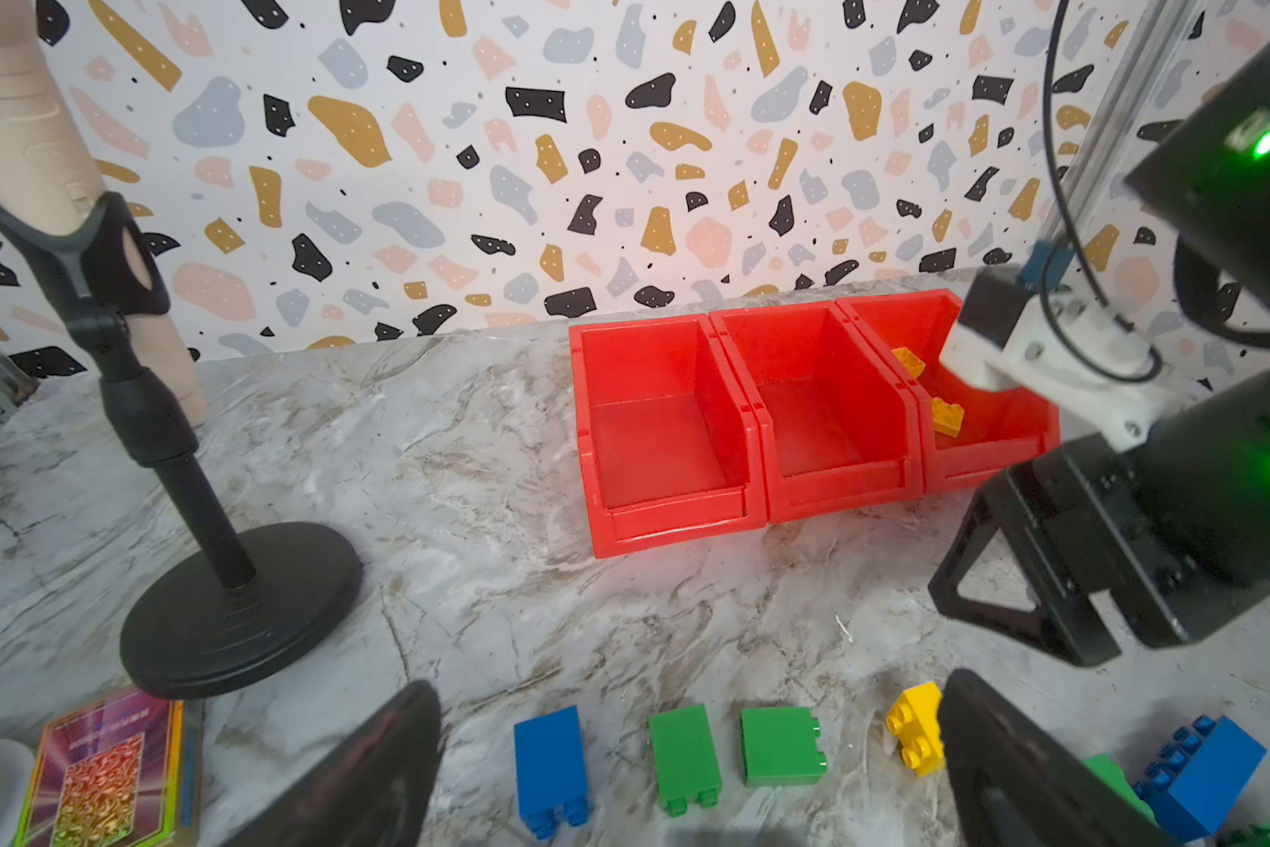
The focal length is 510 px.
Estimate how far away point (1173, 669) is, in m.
0.316
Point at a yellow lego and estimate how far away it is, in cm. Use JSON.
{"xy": [915, 711], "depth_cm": 26.5}
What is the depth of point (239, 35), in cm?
38.3
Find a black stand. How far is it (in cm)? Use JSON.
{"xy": [248, 605], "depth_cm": 29.1}
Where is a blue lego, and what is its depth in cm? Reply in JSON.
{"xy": [549, 737], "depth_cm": 25.1}
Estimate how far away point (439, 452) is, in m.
0.424
